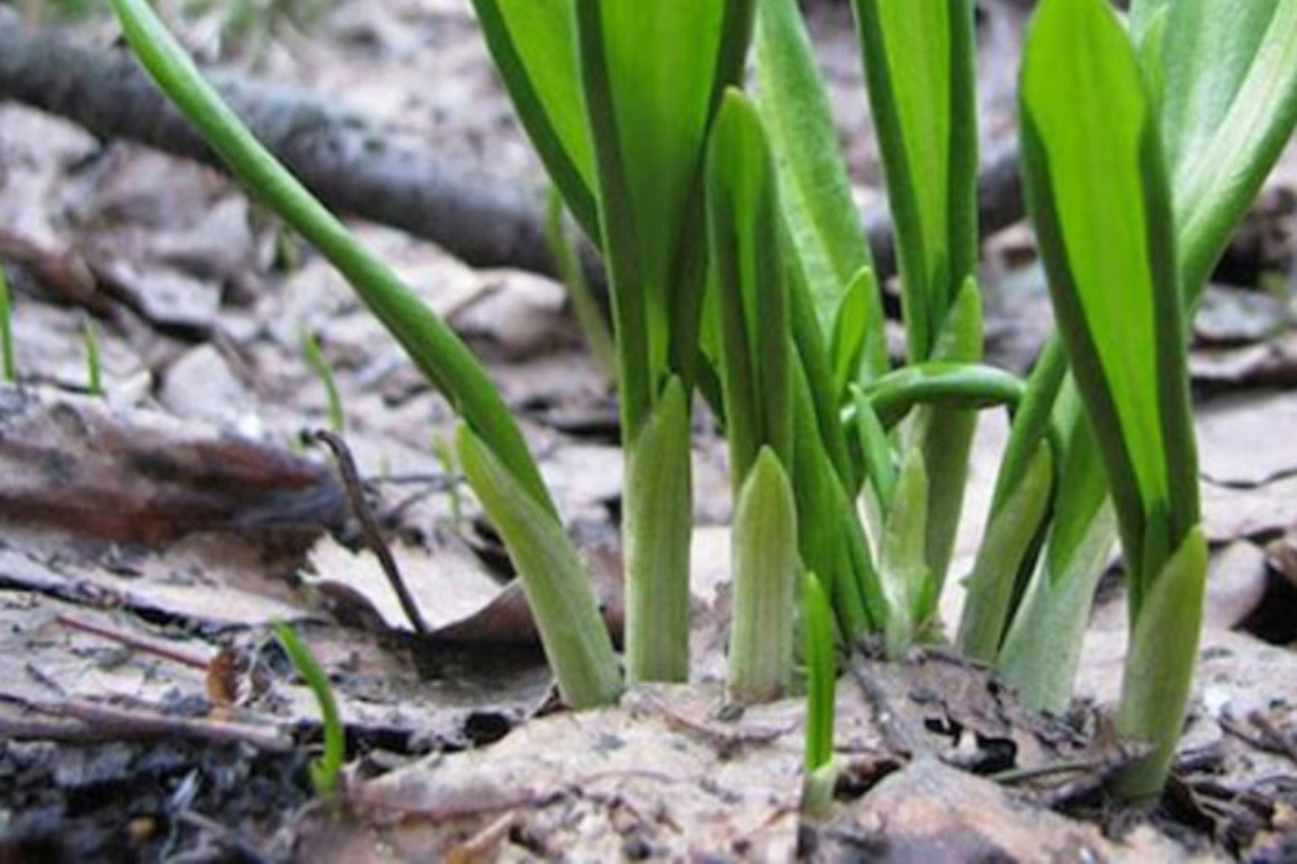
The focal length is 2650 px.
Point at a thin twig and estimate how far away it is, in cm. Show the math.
Location: (371, 528)
Edges: (325, 430), (424, 637)
Span in the image = √((424 - 325)² + (637 - 430)²) = 229 px
Physical span ≈ 3.3 cm
Depth = focal length · physical span / span in the image = 2650 · 3.3 / 229 = 38.2 cm
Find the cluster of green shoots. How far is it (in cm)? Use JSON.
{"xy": [781, 226], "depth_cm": 34.5}
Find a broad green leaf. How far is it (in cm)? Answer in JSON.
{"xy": [416, 337], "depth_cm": 34.8}
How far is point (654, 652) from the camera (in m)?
0.362
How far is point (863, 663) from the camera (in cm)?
36.3
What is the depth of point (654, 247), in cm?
34.7
